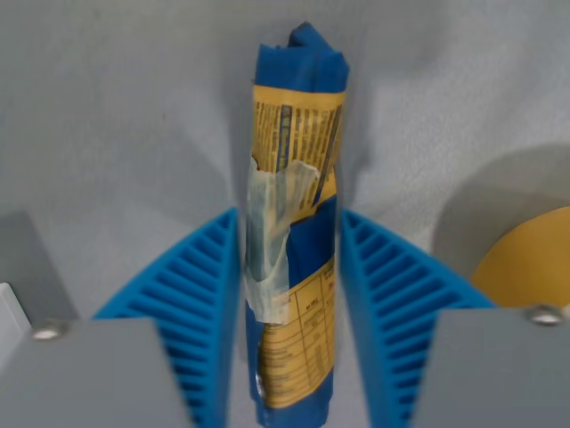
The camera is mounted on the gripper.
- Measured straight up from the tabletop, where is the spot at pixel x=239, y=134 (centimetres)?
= 0.0
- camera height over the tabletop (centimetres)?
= 19.4
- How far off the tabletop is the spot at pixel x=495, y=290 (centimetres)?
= 1.8
